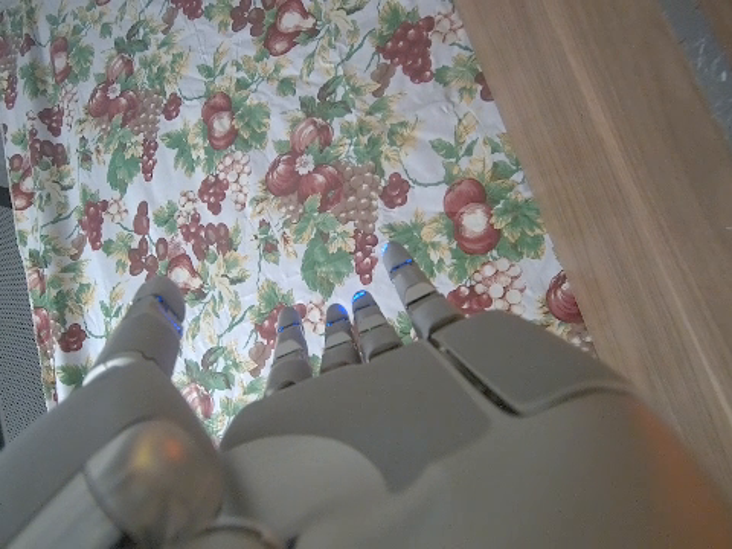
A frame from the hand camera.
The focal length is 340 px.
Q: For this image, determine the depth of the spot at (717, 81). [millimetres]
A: 209 millimetres
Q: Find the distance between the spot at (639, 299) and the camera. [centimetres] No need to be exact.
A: 33 centimetres
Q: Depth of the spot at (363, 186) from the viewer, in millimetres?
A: 499 millimetres
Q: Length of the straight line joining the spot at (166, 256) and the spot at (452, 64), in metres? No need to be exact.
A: 0.51 metres
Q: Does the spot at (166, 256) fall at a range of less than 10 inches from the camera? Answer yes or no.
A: no
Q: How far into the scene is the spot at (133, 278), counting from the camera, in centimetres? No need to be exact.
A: 54 centimetres
